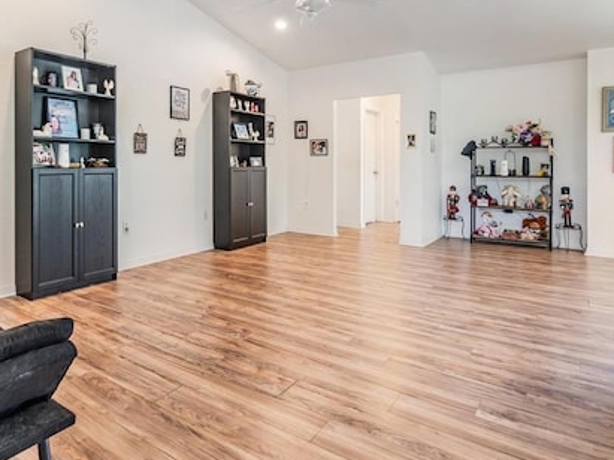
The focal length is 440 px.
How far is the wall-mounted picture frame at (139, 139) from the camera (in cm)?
512.3
